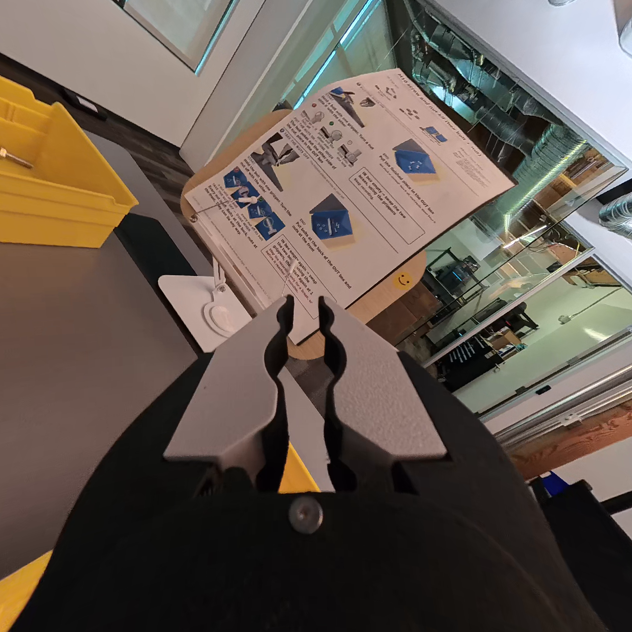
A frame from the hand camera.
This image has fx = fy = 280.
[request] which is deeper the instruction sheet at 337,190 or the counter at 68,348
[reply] The instruction sheet.
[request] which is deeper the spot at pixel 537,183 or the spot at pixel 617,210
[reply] The spot at pixel 537,183.
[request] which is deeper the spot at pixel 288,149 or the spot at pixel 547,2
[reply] The spot at pixel 547,2.
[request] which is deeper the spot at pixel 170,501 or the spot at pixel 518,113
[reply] The spot at pixel 518,113.
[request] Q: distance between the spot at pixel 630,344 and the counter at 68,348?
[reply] About 4.48 m.
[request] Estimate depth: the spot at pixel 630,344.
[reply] About 3.00 m.
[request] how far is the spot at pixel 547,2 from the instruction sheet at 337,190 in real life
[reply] About 2.98 m.
